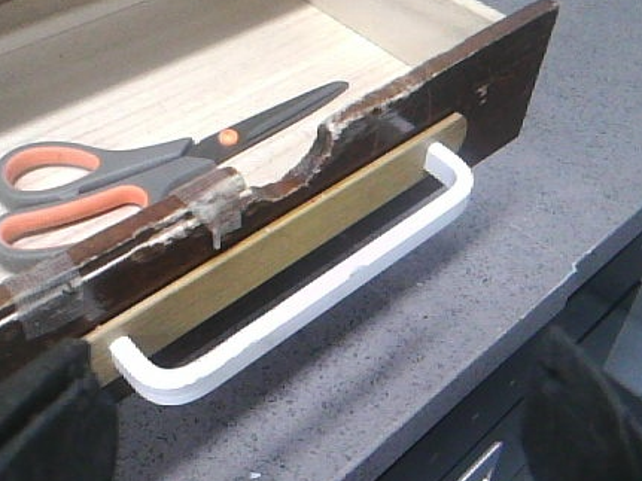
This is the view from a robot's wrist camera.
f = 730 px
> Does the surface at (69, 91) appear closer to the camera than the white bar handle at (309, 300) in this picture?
No.
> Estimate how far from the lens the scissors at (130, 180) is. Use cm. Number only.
33.0
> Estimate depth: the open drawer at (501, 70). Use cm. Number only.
31.8
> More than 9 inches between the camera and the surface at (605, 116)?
Yes.
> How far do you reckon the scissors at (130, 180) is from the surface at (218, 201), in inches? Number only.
4.2
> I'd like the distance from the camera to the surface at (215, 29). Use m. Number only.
0.429
